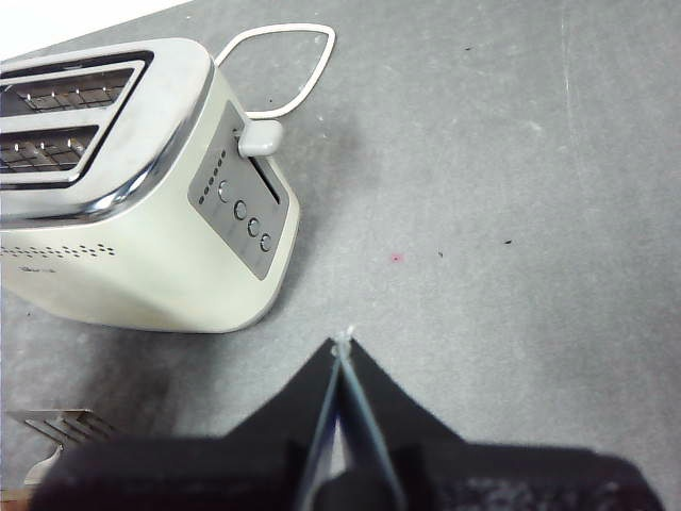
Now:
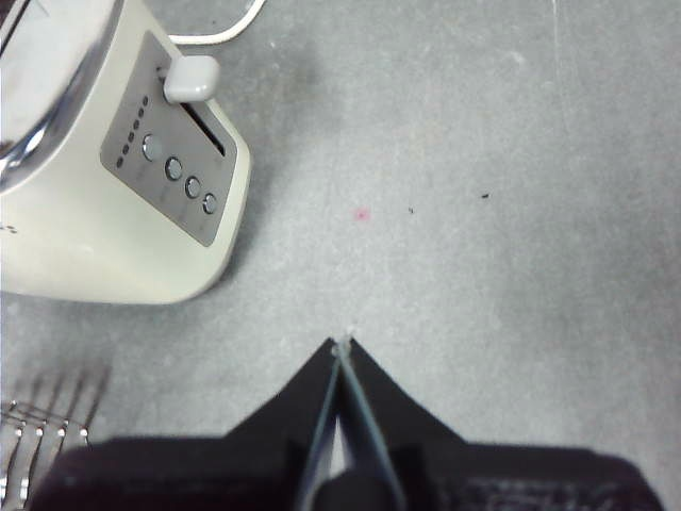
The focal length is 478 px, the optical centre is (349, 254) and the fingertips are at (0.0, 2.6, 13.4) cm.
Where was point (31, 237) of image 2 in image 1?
[124, 259]
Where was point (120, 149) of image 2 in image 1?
[203, 190]
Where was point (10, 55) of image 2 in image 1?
[126, 115]
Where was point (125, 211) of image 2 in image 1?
[200, 241]
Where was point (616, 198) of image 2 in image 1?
[628, 244]
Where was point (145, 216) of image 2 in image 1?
[215, 248]
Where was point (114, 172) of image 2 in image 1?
[196, 208]
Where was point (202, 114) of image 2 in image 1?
[264, 168]
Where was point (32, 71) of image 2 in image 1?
[142, 128]
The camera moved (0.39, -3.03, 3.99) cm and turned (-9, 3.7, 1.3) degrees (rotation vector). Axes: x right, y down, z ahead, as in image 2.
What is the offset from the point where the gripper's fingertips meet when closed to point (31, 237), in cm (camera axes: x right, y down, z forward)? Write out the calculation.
Same point in image 1: (124, 259)
Lens distortion: small
Without the rotation = (124, 259) rotated by (9, -3.7, -1.3) degrees = (82, 188)
Shift in x = 82 − 31 = 51 px
Pixels from centre = 82 − 349 = -267 px
Depth = (focal length × move right − pixels from centre × move ahead) ÷ shift = (478 × 0.39 − (-267) × 3.99) ÷ 51 = (186.42 − (-1065.33)) ÷ 51 = 1251.75 ÷ 51 = 24.5 cm
Right of the camera ≈ -16.2 cm
Down from the camera ≈ -0.8 cm
From the fingertips = (right, down, depth) − fingertips = (-16.2, -0.8, 24.5) − (0.0, 2.6, 13.4) = (-16.2, -3.4, 11.1) cm
Would the fingertips close on that exact spot? no
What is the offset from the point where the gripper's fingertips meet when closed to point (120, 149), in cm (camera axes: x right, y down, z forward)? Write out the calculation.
Same point in image 1: (203, 190)
Lens distortion: small
Without the rotation = (203, 190) rotated by (9, -3.7, -1.3) degrees = (160, 113)
Shift in x = 160 − 120 = 40 px
Pixels from centre = 160 − 349 = -189 px
Depth = (focal length × move right − pixels from centre × move ahead) ÷ shift = (478 × 0.39 − (-189) × 3.99) ÷ 40 = (186.42 − (-754.11)) ÷ 40 = 940.53 ÷ 40 = 23.5 cm
Right of the camera ≈ -11.1 cm
Down from the camera ≈ -5.1 cm
From the fingertips = (right, down, depth) − fingertips = (-11.1, -5.1, 23.5) − (0.0, 2.6, 13.4) = (-11.1, -7.7, 10.1) cm
Would the fingertips close on that exact spot? no
